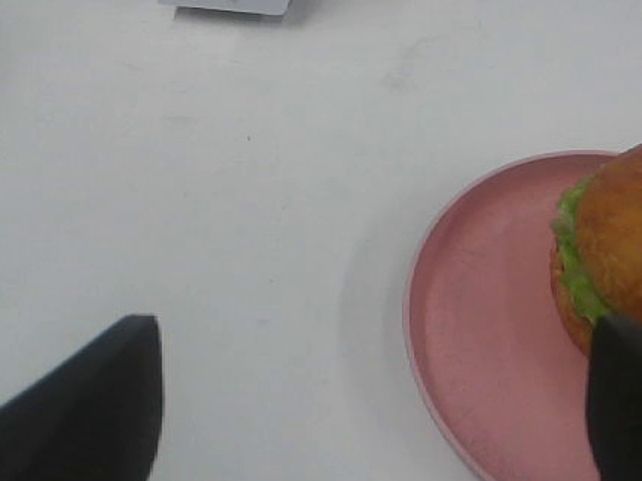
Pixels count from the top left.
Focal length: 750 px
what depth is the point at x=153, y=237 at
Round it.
about 43 centimeters

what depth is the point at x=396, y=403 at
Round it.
about 36 centimeters

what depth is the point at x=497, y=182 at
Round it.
about 40 centimeters

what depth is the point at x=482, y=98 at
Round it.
about 47 centimeters

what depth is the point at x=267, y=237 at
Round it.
about 42 centimeters

